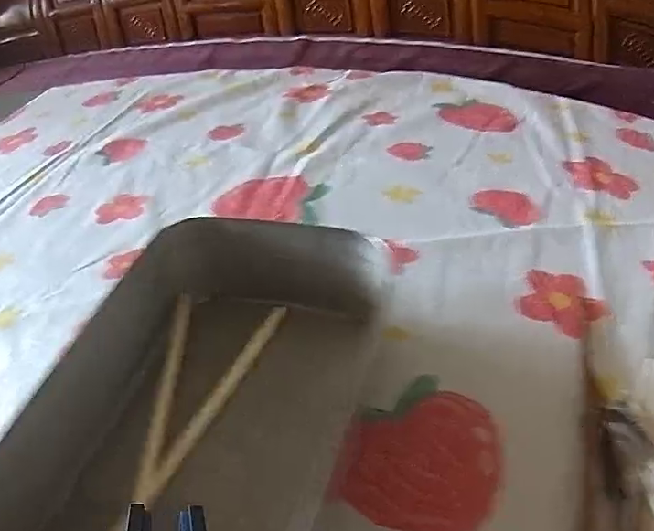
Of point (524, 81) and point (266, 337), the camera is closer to point (266, 337).
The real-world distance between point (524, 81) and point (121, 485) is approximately 945 millimeters.
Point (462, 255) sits 346 millimeters from the camera.
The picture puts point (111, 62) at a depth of 1248 millimeters.
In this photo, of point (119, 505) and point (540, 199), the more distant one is point (540, 199).
